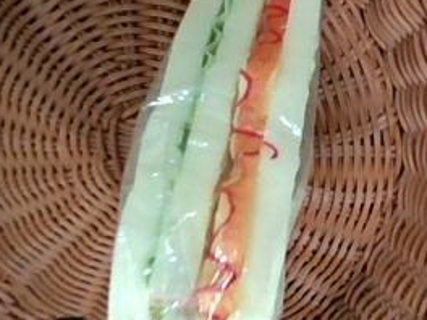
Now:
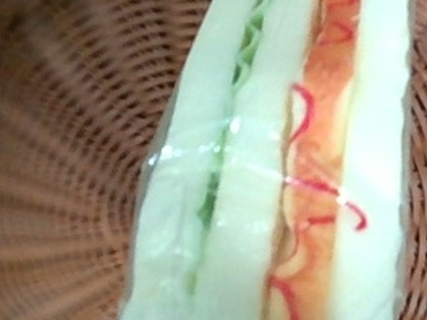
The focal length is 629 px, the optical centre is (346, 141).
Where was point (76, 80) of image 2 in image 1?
[45, 8]
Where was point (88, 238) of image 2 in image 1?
[45, 155]
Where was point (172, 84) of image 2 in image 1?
[136, 26]
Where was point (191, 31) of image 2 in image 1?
out of view
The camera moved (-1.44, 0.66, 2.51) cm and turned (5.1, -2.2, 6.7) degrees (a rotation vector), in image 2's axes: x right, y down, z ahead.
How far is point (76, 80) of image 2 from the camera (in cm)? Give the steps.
Match in image 1: (45, 8)
Lens distortion: small
With the camera's turn undone = (45, 8) rotated by (-5.1, 2.2, -6.7) degrees = (68, 101)
Parallax in y = 101 - 80 = 21 px
Pixels from centre = 101 - 141 = -40 px
Depth = (focal length * move down - pixels from centre * move ahead) / parallax = (629 * 0.66 - (-40) * 2.51) / 21 = (415.14 - (-100.4)) / 21 = 515.54 / 21 = 24.5 cm
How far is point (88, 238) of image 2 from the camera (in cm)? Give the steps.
Match in image 1: (45, 155)
Lens distortion: small
With the camera's turn undone = (45, 155) rotated by (-5.1, 2.2, -6.7) degrees = (79, 244)
Parallax in x = 79 - 88 = -9 px, too small to triangulate
Depth ~ 26.2 cm
